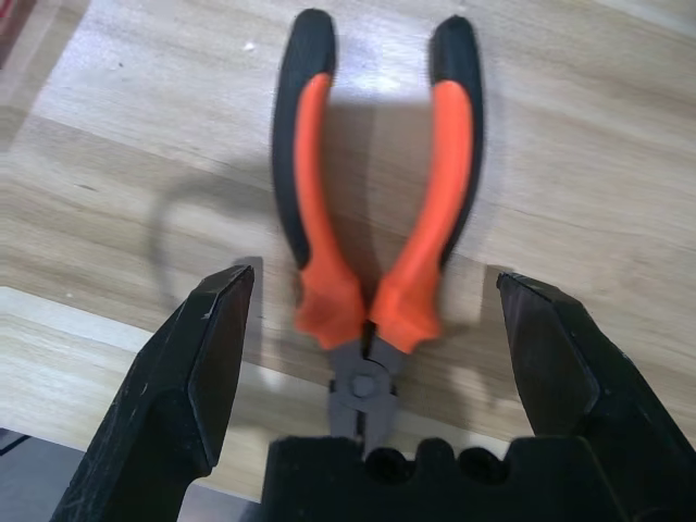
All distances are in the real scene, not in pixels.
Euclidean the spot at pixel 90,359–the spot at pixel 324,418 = 8.3cm
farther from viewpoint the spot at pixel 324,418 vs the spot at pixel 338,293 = the spot at pixel 324,418
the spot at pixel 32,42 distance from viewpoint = 12.9cm
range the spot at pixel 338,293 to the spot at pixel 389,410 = 4.2cm
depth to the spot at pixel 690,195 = 12.7cm
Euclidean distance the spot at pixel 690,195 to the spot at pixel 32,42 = 20.3cm
